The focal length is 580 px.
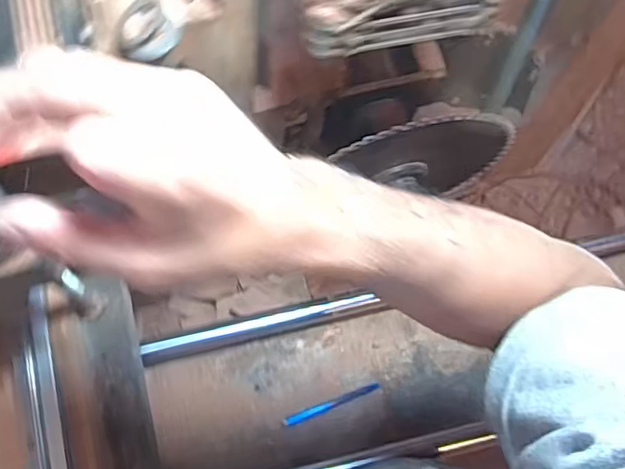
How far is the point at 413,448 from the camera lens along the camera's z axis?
745mm

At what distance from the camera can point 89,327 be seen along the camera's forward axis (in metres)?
0.63

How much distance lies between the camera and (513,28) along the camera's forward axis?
1.41 metres

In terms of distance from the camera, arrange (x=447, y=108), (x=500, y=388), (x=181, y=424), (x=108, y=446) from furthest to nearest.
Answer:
1. (x=447, y=108)
2. (x=181, y=424)
3. (x=108, y=446)
4. (x=500, y=388)

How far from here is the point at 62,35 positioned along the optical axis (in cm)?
53.8

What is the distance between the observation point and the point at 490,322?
13.76 inches

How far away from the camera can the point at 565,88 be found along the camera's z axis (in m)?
1.49

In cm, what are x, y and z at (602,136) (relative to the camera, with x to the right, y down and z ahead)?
(80.3, -26.8, 172.6)

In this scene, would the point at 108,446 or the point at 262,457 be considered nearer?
the point at 108,446

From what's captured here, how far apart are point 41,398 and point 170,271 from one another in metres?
0.42

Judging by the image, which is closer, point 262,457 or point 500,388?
point 500,388

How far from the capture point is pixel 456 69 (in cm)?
150.1

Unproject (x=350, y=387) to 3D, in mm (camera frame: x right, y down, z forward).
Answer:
(50, 208, 780)

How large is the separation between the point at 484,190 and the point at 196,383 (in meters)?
1.15

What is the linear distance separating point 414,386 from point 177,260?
611 millimetres

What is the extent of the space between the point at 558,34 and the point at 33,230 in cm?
141.3

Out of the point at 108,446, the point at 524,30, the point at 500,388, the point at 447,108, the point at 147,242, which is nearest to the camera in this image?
the point at 147,242

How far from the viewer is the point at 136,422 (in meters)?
0.62

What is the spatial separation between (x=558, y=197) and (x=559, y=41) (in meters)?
0.47

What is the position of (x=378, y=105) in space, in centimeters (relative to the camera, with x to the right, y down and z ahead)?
(8.6, -17.0, 79.4)

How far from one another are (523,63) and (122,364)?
122.0 centimetres

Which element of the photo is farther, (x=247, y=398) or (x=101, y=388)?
(x=247, y=398)

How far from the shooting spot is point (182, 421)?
2.443 feet
